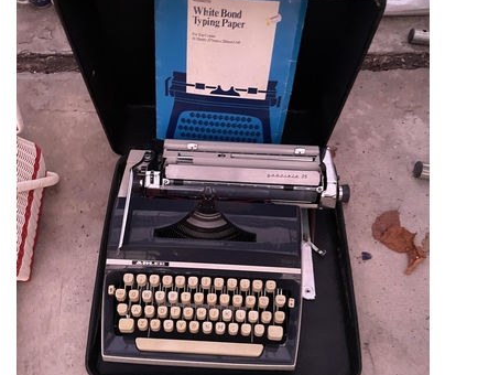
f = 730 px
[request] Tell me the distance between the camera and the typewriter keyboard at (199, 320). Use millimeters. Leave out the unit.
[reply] 988
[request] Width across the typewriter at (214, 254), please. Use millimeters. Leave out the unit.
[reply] 366
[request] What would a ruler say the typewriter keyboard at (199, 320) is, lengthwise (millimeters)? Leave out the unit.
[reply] 264
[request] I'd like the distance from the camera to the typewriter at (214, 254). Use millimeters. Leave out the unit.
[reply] 988
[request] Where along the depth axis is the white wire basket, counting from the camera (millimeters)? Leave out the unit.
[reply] 1099
